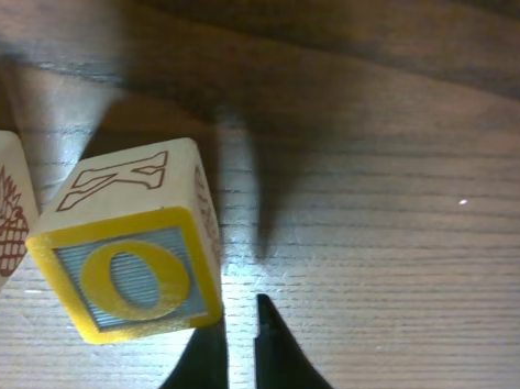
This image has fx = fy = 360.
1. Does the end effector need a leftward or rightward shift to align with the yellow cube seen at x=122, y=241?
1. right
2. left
2. left
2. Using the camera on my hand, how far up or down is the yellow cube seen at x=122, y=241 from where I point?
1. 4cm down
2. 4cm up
2. 4cm up
